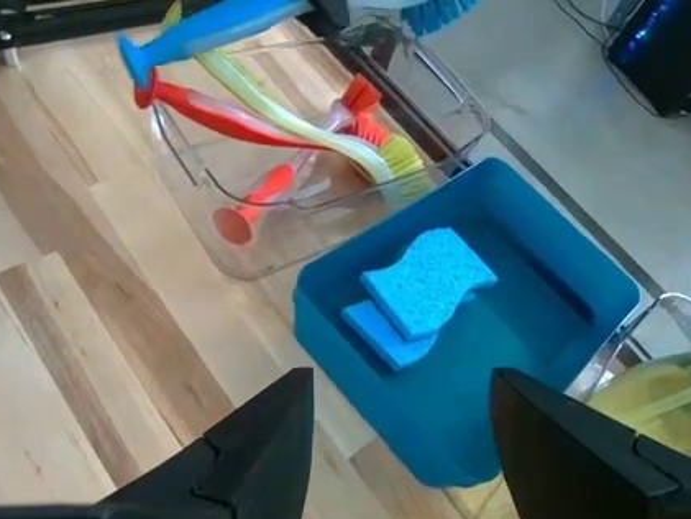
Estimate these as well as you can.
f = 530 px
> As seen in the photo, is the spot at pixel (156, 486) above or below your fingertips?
Below.
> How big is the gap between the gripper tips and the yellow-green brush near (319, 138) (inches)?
14.0 inches.
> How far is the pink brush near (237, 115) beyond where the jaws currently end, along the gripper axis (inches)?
11.9 inches.
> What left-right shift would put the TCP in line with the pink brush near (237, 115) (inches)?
3.9 inches left.
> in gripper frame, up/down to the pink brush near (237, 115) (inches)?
1.7 inches up.
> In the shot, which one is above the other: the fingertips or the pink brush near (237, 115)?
The pink brush near (237, 115).
